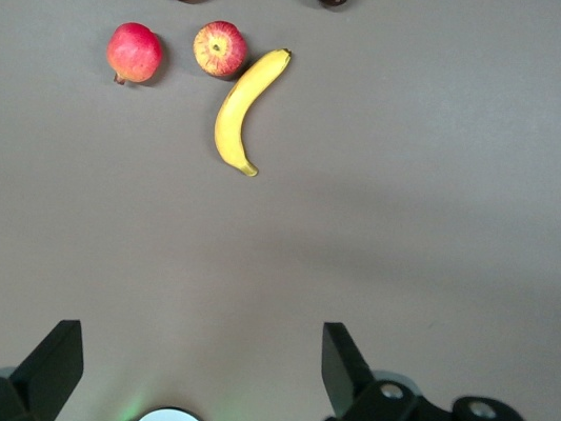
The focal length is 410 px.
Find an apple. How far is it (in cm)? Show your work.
Location: (220, 46)
Opposite edges: (200, 29), (238, 67)
Span in the image = sqrt((238 - 200)^2 + (67 - 29)^2) = 54 px
Physical span ≈ 7.2 cm
Depth = focal length * physical span / span in the image = 410 * 7.2 / 54 = 54.7 cm
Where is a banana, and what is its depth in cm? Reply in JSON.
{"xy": [264, 71], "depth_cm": 57.6}
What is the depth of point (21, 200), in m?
0.676
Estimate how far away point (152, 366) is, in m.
0.716
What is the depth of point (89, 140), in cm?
64.9
